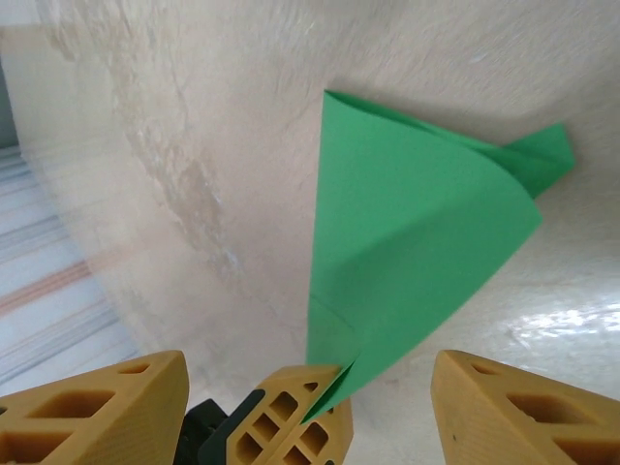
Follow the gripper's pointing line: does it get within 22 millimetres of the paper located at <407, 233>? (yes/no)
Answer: no
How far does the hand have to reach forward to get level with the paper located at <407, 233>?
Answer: 57 millimetres
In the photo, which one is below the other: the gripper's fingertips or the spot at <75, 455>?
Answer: the spot at <75, 455>
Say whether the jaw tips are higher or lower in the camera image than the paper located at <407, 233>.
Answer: lower
